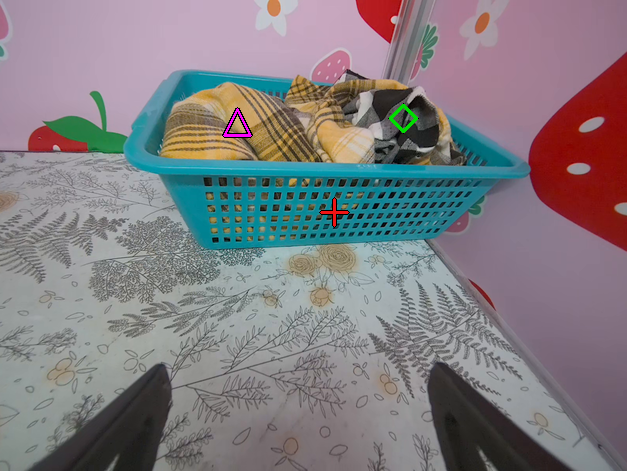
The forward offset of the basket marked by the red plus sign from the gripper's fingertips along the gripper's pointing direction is 6.4in.
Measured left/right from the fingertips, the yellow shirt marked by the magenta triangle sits 2.0in left.
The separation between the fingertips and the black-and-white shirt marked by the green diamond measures 8.8in.
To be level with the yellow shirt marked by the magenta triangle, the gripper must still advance 7.5in.
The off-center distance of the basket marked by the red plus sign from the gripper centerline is 1.4in right.
